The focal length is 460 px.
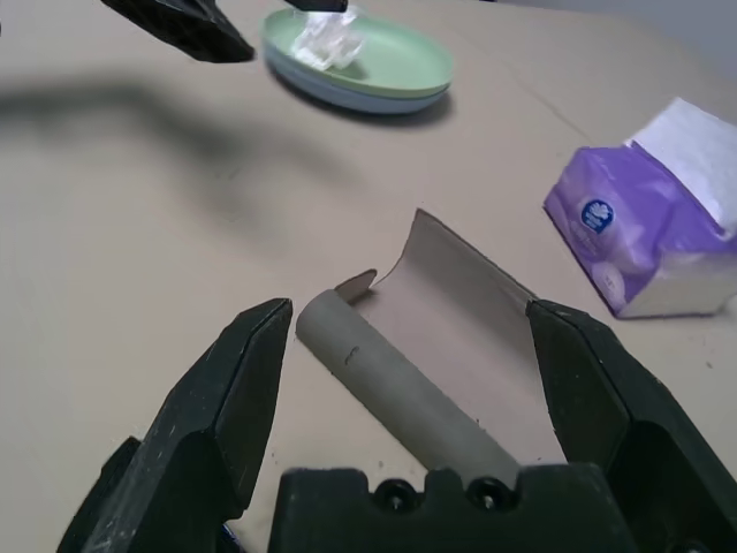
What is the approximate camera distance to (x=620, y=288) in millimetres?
300

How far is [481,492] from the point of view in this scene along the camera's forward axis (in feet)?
0.198

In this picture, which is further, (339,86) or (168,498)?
(339,86)

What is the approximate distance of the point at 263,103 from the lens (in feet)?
1.248

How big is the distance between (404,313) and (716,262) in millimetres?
204

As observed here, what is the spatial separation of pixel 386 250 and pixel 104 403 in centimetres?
17.8

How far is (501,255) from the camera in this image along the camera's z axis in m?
0.324

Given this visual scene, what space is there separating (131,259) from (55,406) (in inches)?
3.33

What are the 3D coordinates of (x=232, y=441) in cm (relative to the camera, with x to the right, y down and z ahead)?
(-2.4, 3.0, 8.1)

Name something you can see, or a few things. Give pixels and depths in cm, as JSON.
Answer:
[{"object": "crumpled tissue", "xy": [325, 38], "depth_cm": 40.3}]

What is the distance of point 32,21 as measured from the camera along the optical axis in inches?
14.68

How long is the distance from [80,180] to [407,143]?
0.250 metres

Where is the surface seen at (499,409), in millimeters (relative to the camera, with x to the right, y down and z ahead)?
(71, 70, 235)

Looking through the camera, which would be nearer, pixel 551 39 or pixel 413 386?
pixel 413 386

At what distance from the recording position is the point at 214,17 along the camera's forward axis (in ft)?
0.762

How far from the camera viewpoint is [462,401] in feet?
0.762

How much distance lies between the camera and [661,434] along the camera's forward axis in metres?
0.073

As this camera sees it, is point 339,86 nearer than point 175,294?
No
